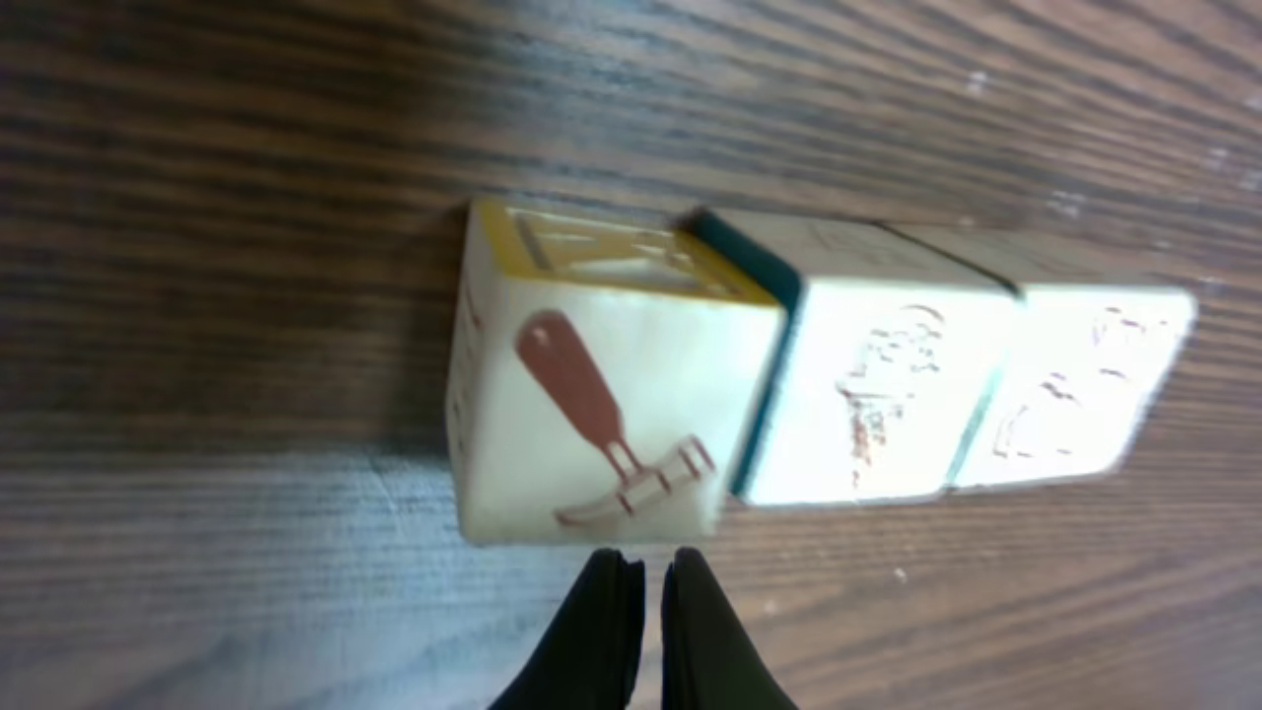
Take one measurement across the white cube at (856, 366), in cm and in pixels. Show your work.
Real size ≈ 3.9 cm
Opposite edges: (854, 223), (859, 501)
Size in pixels = √((859 − 854)² + (501 − 223)²) = 278 px
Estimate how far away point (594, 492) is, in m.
0.067
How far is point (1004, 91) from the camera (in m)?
0.096
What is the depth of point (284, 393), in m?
0.084
